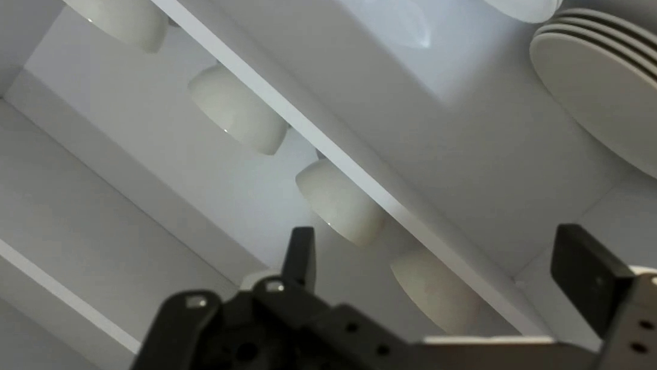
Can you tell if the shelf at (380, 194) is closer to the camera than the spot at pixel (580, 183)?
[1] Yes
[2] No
1
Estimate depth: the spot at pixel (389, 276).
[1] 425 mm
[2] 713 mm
2
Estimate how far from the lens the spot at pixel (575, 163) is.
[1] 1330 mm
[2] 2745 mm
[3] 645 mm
3
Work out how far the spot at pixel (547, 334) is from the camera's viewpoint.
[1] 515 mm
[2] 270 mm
1
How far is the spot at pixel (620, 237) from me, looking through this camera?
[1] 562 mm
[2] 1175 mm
1
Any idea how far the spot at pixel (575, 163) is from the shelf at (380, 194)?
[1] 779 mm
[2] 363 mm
2
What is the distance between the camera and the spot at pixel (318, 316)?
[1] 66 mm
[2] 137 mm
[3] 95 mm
3
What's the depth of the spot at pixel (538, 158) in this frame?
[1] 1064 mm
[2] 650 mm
2
